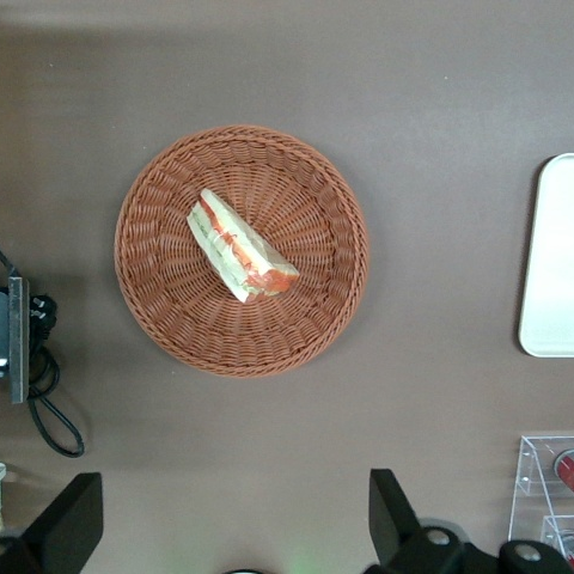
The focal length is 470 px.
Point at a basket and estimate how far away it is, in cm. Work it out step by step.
Position in the image: (158, 311)
Endpoints: (114, 251), (367, 251)
Size in the image = 367 − 114 = 253 px
Real size ≈ 29.1 cm
Distance from the camera = focal length × real size / size in the image = 470 × 29.1 / 253 = 54.1 cm
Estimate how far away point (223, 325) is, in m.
0.595
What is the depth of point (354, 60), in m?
0.544
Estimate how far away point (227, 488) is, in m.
0.665
